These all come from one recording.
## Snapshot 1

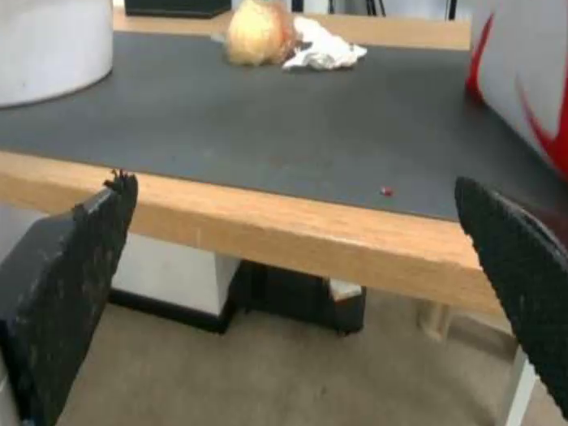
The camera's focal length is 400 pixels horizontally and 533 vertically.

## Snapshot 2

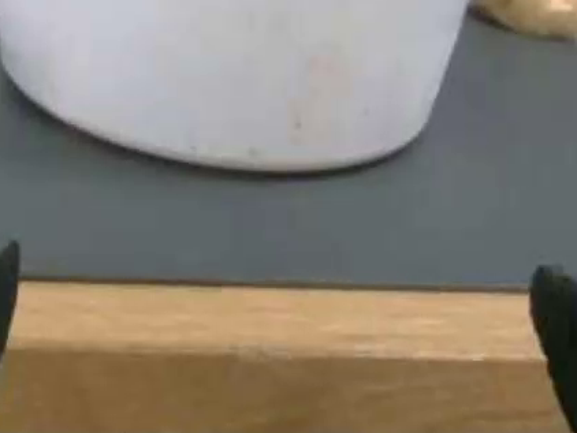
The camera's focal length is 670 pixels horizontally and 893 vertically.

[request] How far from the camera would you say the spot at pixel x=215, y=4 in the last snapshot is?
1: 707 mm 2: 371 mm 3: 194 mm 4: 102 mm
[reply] 3: 194 mm
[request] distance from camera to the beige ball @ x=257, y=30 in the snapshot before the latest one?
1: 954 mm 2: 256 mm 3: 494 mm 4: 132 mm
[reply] 3: 494 mm
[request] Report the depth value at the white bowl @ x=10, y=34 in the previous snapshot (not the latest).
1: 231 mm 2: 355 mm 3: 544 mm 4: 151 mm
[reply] 2: 355 mm
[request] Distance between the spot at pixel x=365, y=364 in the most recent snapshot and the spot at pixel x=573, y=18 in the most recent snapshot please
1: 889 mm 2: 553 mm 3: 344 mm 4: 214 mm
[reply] 3: 344 mm
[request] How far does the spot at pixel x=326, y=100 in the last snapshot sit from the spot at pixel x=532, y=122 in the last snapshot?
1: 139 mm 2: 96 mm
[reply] 1: 139 mm
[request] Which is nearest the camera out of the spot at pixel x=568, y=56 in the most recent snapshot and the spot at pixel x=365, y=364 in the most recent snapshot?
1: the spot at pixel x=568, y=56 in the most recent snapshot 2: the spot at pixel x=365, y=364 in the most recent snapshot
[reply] 2: the spot at pixel x=365, y=364 in the most recent snapshot
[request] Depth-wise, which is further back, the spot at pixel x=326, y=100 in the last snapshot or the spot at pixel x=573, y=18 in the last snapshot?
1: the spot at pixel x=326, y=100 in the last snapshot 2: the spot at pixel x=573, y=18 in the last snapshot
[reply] 2: the spot at pixel x=573, y=18 in the last snapshot
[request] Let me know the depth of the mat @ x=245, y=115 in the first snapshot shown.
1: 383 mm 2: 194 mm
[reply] 1: 383 mm
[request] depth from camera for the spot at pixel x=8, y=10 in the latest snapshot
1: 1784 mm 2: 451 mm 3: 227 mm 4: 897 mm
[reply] 3: 227 mm
